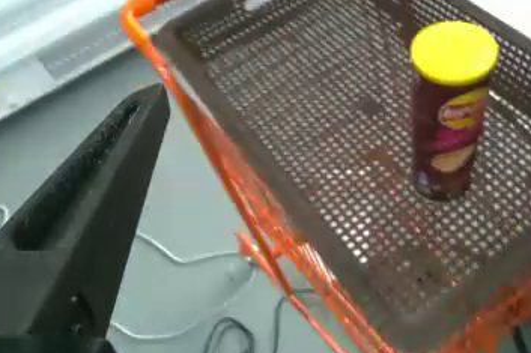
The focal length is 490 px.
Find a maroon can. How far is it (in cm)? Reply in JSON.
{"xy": [452, 47], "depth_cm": 41.9}
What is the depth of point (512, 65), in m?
0.60
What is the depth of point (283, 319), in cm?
120.2
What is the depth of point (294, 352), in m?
1.15
